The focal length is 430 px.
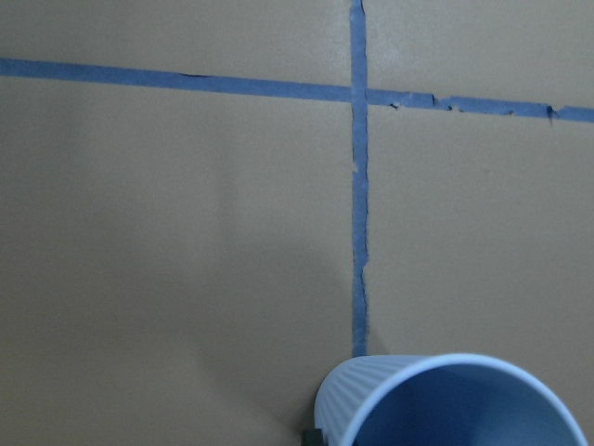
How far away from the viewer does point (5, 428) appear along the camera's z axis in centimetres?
20.4

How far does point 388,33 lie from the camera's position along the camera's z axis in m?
0.265

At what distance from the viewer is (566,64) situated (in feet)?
0.927

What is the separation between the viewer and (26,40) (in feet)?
0.757

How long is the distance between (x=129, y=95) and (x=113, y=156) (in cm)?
3.5

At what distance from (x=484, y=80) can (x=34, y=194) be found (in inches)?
10.56

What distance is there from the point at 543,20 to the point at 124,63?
267 mm

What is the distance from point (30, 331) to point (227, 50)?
7.14 inches

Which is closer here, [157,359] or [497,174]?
[157,359]

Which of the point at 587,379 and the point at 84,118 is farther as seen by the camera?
the point at 587,379

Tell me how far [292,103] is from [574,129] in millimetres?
183

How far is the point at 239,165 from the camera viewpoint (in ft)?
0.786

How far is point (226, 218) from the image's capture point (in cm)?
23.4

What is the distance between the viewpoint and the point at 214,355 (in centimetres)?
22.4

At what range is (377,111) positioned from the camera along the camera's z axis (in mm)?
257

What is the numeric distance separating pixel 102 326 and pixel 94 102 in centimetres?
11.8

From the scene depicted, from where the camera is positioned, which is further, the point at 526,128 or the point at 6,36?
the point at 526,128

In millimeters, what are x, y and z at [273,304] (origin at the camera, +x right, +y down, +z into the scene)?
(-13, 42, 232)

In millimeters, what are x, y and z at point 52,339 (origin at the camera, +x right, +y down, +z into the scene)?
(-121, 56, 213)

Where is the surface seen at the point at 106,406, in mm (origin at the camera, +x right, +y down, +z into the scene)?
(-94, 89, 212)

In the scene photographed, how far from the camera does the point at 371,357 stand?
0.232m
